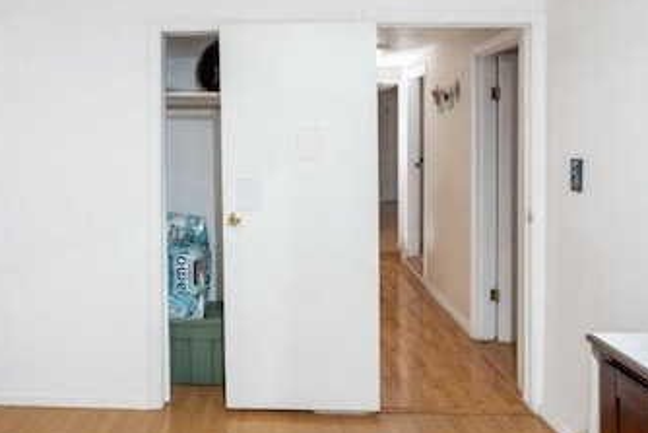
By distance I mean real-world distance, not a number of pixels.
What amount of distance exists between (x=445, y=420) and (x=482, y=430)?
177mm

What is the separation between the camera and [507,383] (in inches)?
150

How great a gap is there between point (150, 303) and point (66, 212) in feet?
2.14

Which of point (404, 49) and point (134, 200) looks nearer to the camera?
point (134, 200)

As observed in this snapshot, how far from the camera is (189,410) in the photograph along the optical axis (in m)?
3.25

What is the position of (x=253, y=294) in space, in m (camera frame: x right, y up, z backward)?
(-0.38, -0.39, -3.20)

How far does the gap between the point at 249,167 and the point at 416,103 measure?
3.45 metres

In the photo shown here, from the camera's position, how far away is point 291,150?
3122 mm

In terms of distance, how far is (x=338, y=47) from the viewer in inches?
121

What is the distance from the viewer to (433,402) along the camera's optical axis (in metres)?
3.49

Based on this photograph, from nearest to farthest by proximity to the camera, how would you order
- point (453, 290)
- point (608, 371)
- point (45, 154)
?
point (608, 371) < point (45, 154) < point (453, 290)

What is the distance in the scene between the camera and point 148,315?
318cm

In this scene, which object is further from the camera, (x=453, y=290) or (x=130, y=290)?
(x=453, y=290)

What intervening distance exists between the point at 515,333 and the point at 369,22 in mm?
2573

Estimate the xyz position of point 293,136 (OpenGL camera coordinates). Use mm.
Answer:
(-163, 411, -3112)

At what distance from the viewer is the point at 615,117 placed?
2.62 meters

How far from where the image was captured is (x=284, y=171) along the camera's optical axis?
3131 mm

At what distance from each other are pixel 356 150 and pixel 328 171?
17 centimetres

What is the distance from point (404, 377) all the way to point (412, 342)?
649mm

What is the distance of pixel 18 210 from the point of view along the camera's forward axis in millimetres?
3059

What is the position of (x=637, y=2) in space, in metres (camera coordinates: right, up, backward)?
(1.16, 0.81, -2.44)

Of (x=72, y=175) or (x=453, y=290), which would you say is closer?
(x=72, y=175)

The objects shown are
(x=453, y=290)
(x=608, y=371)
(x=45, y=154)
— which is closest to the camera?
(x=608, y=371)
